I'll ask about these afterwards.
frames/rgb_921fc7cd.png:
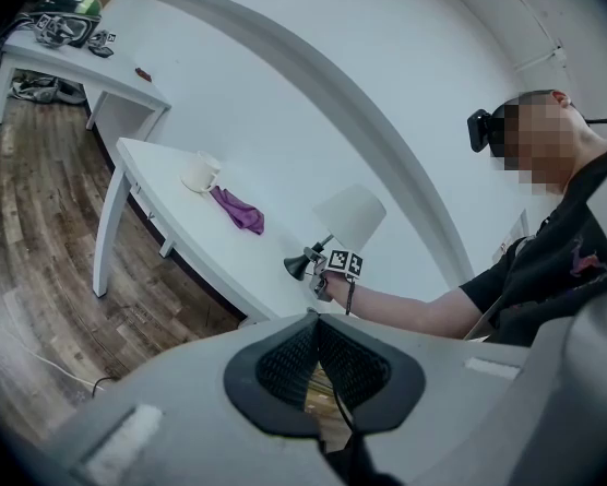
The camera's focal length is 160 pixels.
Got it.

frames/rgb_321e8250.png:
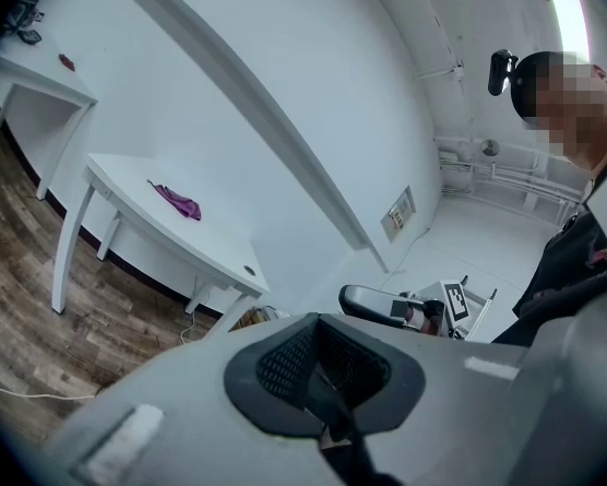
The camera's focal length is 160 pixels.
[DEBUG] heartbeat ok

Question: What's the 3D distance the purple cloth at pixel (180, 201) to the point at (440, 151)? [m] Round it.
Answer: 2.57

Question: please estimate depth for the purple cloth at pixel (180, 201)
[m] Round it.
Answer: 0.61

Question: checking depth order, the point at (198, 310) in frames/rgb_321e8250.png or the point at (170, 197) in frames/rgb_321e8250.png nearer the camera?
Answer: point at (170, 197) in frames/rgb_321e8250.png

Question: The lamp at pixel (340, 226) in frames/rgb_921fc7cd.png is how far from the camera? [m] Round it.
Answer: 0.44

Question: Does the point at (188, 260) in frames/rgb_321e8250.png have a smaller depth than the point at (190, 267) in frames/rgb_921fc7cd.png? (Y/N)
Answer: Y

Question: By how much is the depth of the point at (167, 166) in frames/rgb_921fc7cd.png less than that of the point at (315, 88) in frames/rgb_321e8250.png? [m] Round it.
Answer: 0.41

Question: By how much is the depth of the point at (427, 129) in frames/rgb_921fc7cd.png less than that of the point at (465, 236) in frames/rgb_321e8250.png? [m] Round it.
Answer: 0.99

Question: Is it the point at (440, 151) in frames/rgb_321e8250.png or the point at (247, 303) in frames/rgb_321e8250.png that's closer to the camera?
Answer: point at (247, 303) in frames/rgb_321e8250.png

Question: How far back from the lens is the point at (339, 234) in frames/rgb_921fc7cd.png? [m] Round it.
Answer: 0.44

